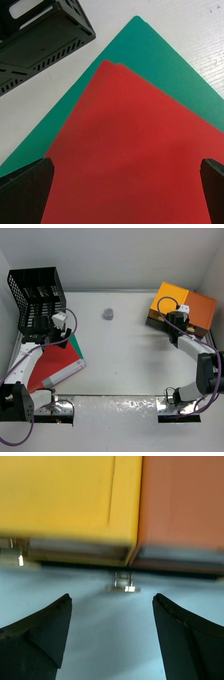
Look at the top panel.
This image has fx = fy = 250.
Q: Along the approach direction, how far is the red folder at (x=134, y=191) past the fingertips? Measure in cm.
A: Looking down the gripper's axis, the fingertips are behind the red folder at (x=134, y=191) by 4.0 centimeters.
